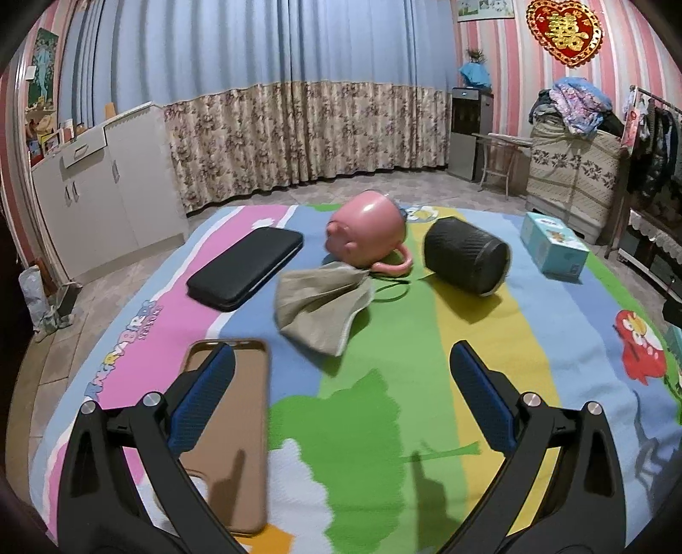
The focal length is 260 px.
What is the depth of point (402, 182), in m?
2.349
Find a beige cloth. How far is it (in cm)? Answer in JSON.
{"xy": [318, 302], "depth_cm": 21.5}
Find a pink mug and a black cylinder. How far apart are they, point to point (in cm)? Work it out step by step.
Pink mug: pixel (368, 227), depth ≈ 26.9 cm
Black cylinder: pixel (467, 256), depth ≈ 21.8 cm
Offset in the image plane ≈ 9.2 cm
Depth offset = 26.9 - 21.8 = 5.1 cm
Distance = √(offset in the image plane² + depth offset²) = √(9.2² + 5.1²) = 10.5 cm
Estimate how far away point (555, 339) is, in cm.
18.5
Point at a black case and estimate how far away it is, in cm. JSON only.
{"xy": [230, 278], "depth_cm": 26.7}
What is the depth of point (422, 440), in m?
0.136
